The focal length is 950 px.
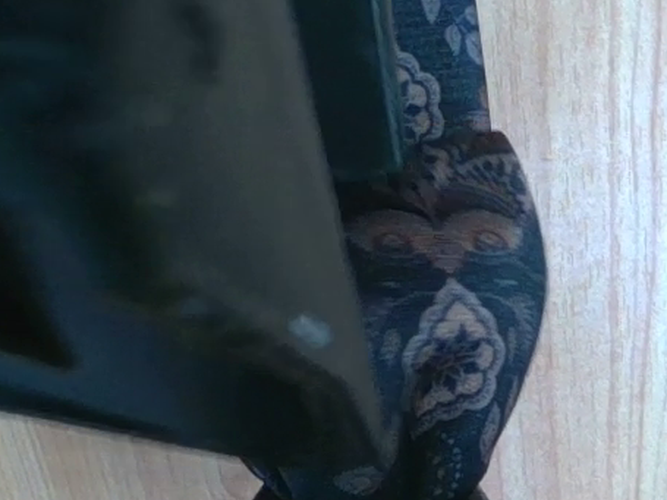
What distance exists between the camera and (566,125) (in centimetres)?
14.0

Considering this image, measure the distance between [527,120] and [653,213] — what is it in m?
0.024

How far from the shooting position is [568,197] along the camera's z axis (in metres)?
0.142

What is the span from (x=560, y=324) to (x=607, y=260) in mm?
12

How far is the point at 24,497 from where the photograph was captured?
0.157m

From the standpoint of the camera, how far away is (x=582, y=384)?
15.1 centimetres

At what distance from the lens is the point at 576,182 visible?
0.465 ft

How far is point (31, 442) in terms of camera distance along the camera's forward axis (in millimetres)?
154

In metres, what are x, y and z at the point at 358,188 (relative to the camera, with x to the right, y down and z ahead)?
(0.003, -0.007, 0.114)

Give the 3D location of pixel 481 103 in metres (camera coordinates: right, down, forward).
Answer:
(0.019, -0.019, 0.126)

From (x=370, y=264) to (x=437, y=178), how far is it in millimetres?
17

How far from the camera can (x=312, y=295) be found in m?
0.059

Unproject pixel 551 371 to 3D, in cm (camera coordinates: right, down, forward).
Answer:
(3.5, 2.0, 15.0)

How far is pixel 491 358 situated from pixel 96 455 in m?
0.076

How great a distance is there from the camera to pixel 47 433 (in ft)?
0.504

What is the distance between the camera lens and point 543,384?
0.151m

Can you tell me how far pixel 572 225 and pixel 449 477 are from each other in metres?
0.051
